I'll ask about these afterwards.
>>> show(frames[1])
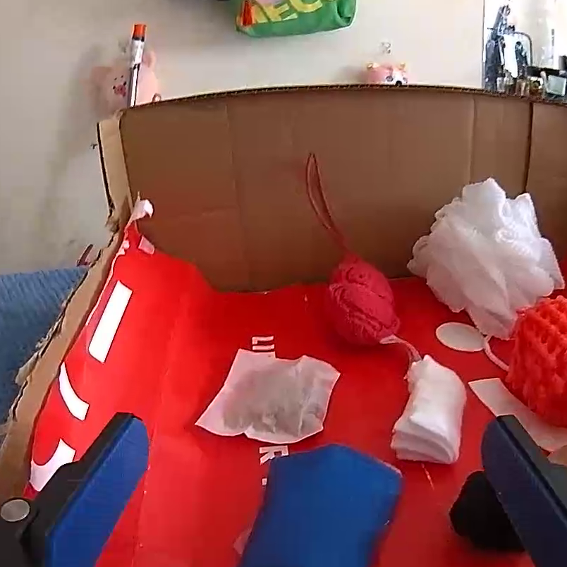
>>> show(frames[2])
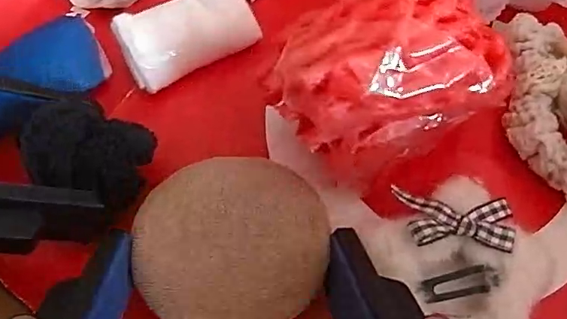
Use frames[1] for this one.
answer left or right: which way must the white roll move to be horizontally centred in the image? left
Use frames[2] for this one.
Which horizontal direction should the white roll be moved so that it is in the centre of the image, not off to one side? right
